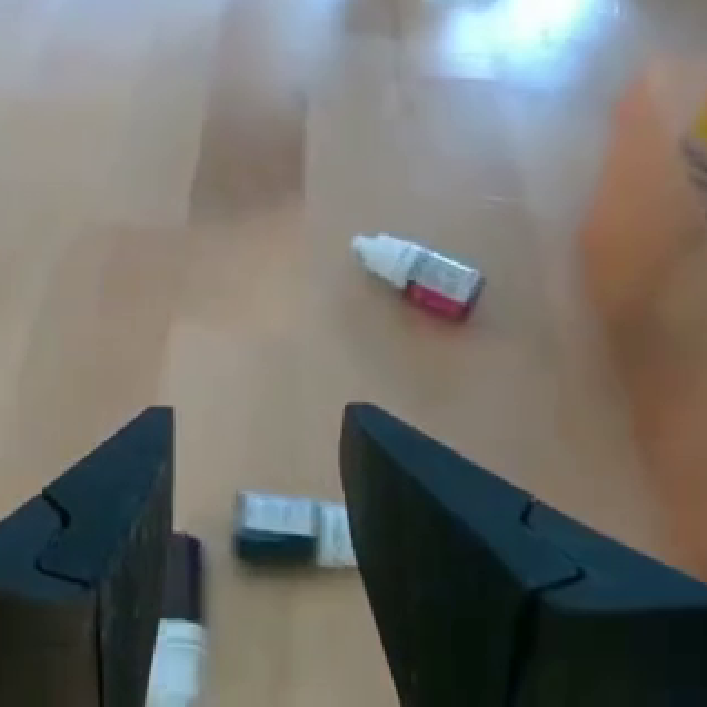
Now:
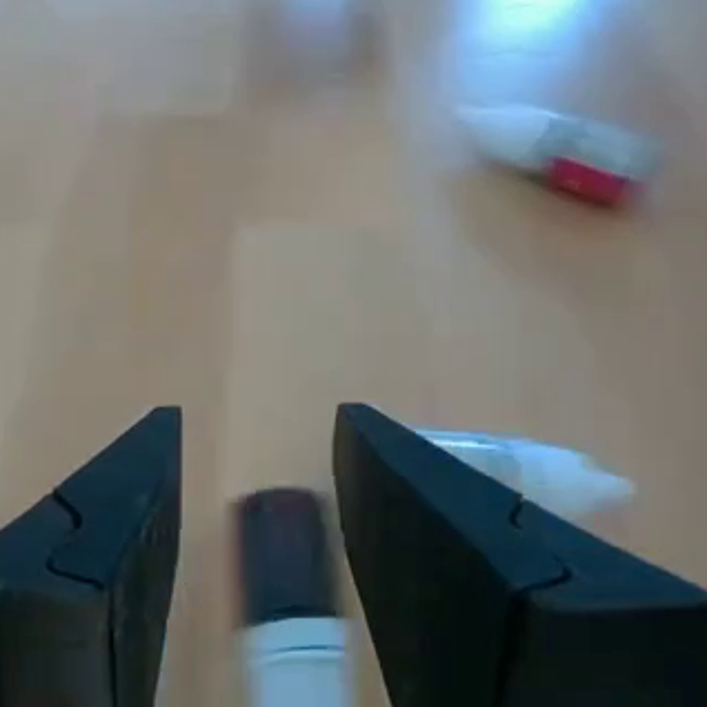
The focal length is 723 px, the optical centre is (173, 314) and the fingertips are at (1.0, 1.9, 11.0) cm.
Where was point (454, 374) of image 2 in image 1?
[319, 449]
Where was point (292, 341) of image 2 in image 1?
[206, 417]
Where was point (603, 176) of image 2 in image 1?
[442, 298]
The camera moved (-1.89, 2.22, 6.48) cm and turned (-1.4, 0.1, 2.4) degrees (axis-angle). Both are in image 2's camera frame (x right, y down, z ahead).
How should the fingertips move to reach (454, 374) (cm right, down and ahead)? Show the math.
Match in image 1: (319, 449)
Lens distortion: small
With the camera's turn undone = (319, 449) rotated by (1.4, -0.1, -2.4) degrees = (322, 425)
Shift in x = 322 − 454 = -132 px
Pixels from centre = 322 − 173 = 149 px
Depth = (focal length × move right − pixels from centre × move ahead) ÷ shift = (723 × (-1.89) − 149 × 6.48) ÷ (-132) = (-1366.47 − 965.52) ÷ (-132) = -2331.99 ÷ (-132) = 17.7 cm
Right of the camera = (x − centre x) × depth ÷ focal length = (454 − 173) × 17.7 ÷ 723 = 6.9 cm
Down from the camera = (y − centre y) × depth ÷ focal length = (374 − 314) × 17.7 ÷ 723 = 1.5 cm
Offset = (right, down, depth) − fingertips = (6.9, 1.5, 17.7) − (1.0, 1.9, 11.0) = (5.9, -0.4, 6.7) cm
Would closing now pinch that exact spot? no
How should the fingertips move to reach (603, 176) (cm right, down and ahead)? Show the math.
Match in image 1: (442, 298)
Lens distortion: small
With the camera's turn undone = (442, 298) rotated by (1.4, -0.1, -2.4) degrees = (440, 269)
Shift in x = 440 − 603 = -163 px
Pixels from centre = 440 − 173 = 267 px
Depth = (focal length × move right − pixels from centre × move ahead) ÷ shift = (723 × (-1.89) − 267 × 6.48) ÷ (-163) = (-1366.47 − 1730.16) ÷ (-163) = -3096.63 ÷ (-163) = 19.0 cm
Right of the camera = (x − centre x) × depth ÷ focal length = (603 − 173) × 19.0 ÷ 723 = 11.3 cm
Down from the camera = (y − centre y) × depth ÷ focal length = (176 − 314) × 19.0 ÷ 723 = -3.6 cm
Offset = (right, down, depth) − fingertips = (11.3, -3.6, 19.0) − (1.0, 1.9, 11.0) = (10.3, -5.5, 8.0) cm
Would closing now pinch that exact spot? no
